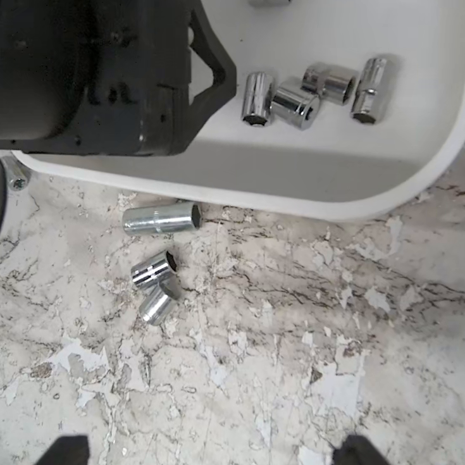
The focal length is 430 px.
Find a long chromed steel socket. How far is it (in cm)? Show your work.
Pixel: (161, 220)
Edges: (122, 225), (200, 214)
Span in the image = √((200 − 122)² + (225 − 214)²) = 79 px
Actual span ≈ 5.1 cm
Distance from the camera = focal length × actual span / span in the image = 430 × 5.1 / 79 = 27.8 cm
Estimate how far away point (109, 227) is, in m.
0.287
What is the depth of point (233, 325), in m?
0.241
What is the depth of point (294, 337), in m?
0.227
